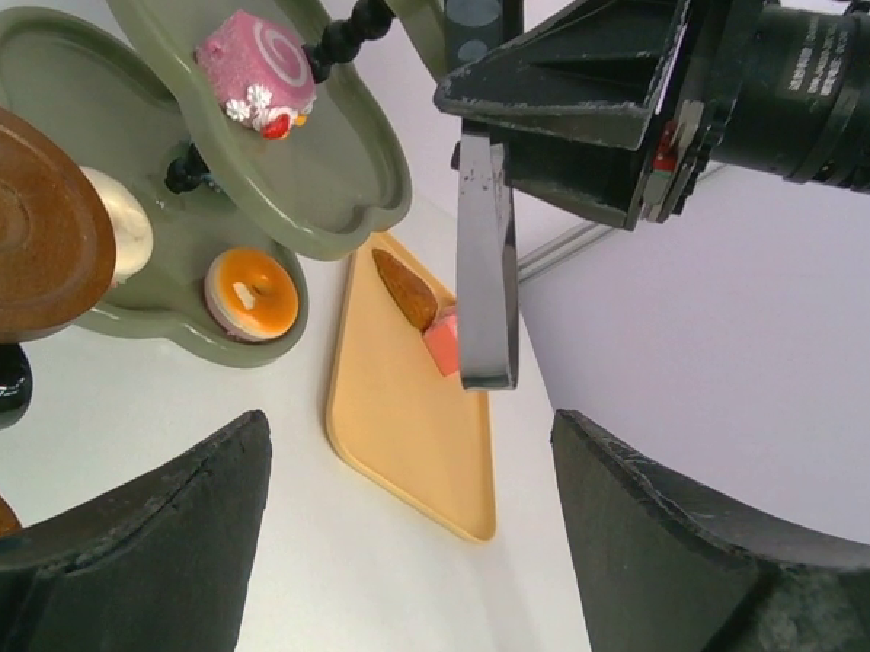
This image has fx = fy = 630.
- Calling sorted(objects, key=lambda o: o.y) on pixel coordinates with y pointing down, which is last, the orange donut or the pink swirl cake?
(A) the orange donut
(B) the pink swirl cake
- (A) the orange donut
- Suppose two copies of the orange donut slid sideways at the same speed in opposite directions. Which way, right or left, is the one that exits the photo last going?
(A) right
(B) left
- (A) right
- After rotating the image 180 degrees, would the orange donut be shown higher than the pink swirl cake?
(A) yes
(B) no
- (A) yes
